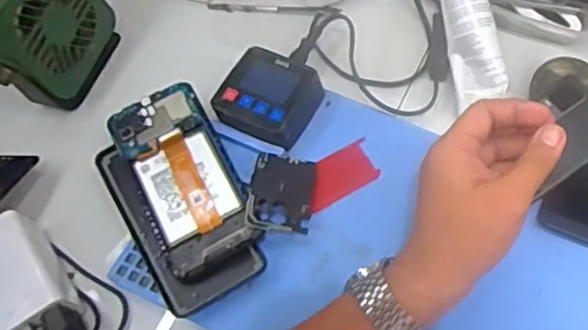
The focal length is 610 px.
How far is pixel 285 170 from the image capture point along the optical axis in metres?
0.500

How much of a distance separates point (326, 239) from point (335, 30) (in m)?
0.197

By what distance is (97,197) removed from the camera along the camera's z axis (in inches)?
22.09

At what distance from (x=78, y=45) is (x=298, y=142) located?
0.203 metres

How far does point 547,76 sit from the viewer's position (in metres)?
0.496

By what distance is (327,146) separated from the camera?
1.706ft

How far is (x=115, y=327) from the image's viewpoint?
488 mm

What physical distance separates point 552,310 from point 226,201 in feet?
0.844

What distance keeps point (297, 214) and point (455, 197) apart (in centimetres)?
15.3

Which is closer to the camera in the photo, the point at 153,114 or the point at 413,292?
the point at 413,292

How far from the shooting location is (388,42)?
0.550m

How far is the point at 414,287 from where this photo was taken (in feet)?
1.190

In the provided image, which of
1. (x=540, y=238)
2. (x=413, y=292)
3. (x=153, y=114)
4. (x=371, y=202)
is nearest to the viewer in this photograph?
(x=413, y=292)

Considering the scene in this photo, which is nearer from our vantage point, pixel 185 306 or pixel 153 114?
pixel 185 306

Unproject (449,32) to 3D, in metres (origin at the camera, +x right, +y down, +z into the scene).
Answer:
(0.133, -0.114, 0.509)

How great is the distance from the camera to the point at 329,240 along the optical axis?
47.8 centimetres

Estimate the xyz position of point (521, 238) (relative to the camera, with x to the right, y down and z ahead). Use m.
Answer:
(0.175, 0.057, 0.443)

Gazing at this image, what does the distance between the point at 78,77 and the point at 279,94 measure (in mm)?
178

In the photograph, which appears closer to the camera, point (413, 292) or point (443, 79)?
point (413, 292)

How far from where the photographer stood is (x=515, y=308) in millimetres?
420

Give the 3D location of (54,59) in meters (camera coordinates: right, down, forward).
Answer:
(-0.183, -0.084, 0.557)

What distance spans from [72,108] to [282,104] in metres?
0.193

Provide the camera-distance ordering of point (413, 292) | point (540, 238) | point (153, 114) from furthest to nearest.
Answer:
point (153, 114)
point (540, 238)
point (413, 292)
